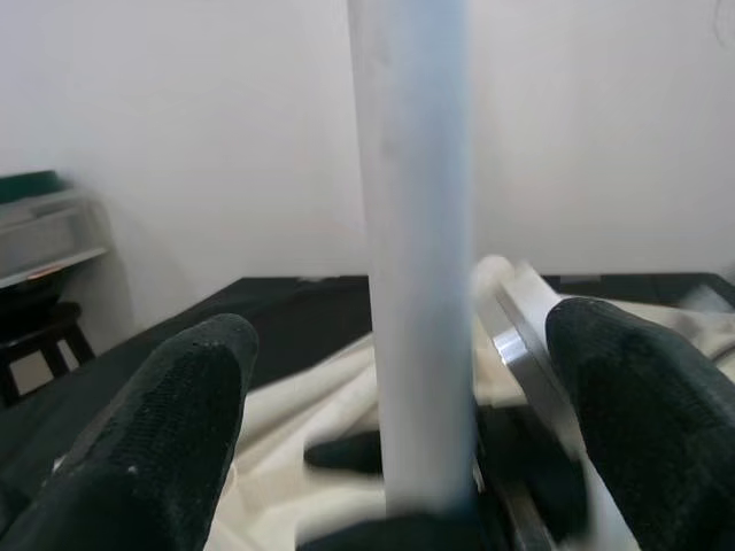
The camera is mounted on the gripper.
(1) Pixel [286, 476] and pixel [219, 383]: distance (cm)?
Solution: 30.8 cm
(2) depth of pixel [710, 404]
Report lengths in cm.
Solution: 6.2 cm
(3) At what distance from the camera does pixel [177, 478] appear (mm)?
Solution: 65 mm
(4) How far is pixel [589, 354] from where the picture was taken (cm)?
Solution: 8.3 cm
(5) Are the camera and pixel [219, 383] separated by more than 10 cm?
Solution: nope
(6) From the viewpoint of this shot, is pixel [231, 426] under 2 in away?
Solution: nope
